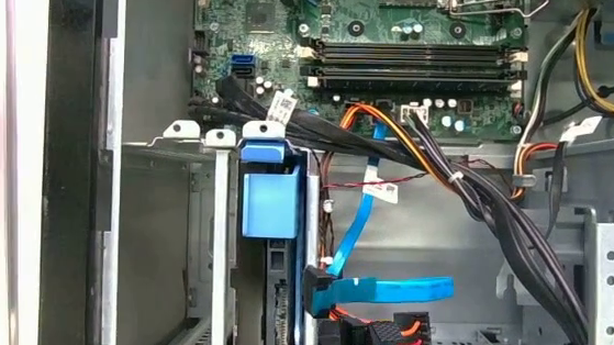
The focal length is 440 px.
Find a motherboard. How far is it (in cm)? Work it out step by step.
Position in the image: (324, 3)
Edge pixels: (196, 24), (524, 24)
Size in pixels = 524 - 196 = 328 px
True size ≈ 24.5 cm
Distance = focal length * true size / size in pixels = 440 * 24.5 / 328 = 32.9 cm
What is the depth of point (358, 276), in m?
0.337
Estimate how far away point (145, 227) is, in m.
0.255
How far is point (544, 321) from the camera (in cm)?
29.3
